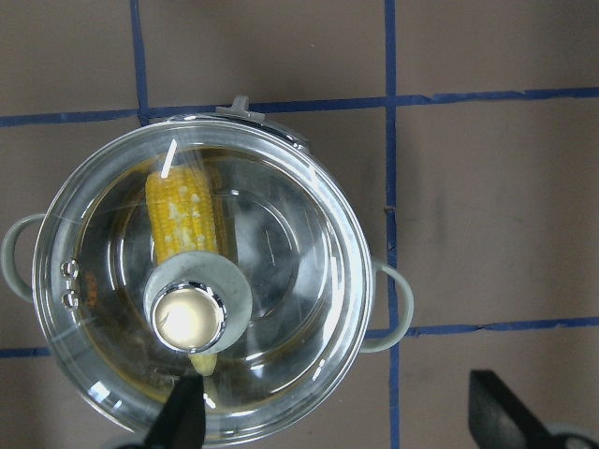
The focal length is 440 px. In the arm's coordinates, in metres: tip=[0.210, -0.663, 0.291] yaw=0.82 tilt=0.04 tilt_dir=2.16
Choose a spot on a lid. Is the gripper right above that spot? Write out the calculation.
Lid: at (281, 271)
Spot straight below the gripper: (313, 270)
Gap right in the picture ≈ -0.029 m
Gap up in the picture ≈ -0.003 m
Picture right, in the arm's axes = (cos(yaw), sin(yaw)) = (cos(0.82), sin(0.82)) = (0.682, 0.731)
Picture up, in the arm's axes = (-sin(yaw), cos(yaw)) = (-0.731, 0.682)
Move = gap right × picture right + gap up × picture up = -0.029 × (0.682, 0.731) + (-0.003) × (-0.731, 0.682) = (-0.018, -0.023) m
New position = tip + move = (0.210, -0.663) + (-0.018, -0.023) = (0.192, -0.686) m
Distance to move = √((-0.018)² + (-0.023)²) = 0.029 m
Lined up (within 0.02 m)? 0.029 ≥ 0.02, so no
